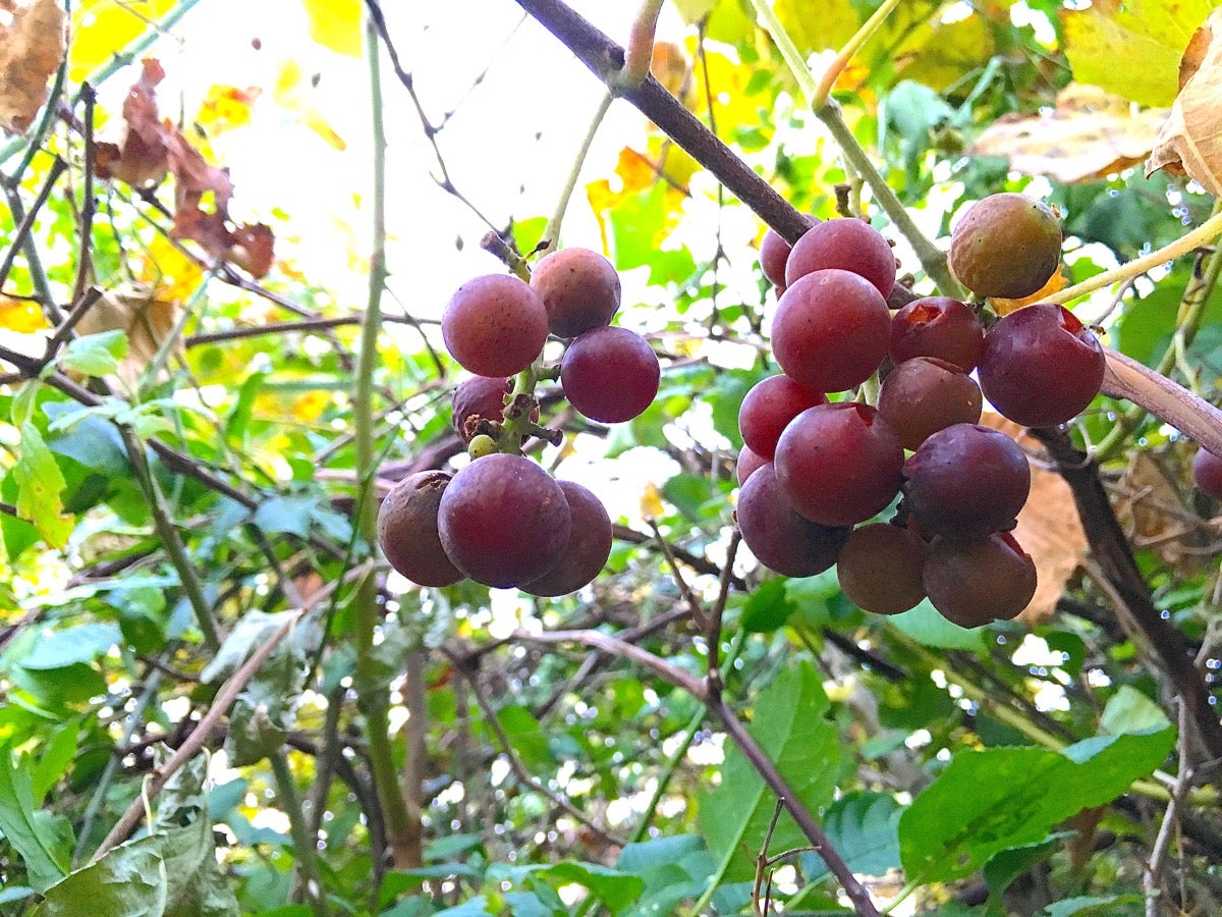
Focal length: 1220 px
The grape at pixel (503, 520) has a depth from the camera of 0.161 m.
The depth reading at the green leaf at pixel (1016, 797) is 0.221 m.
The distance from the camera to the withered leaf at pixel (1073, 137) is 0.279 m.
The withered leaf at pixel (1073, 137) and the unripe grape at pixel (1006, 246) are 0.128 m apart.
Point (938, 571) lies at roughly 0.170 m from the camera.
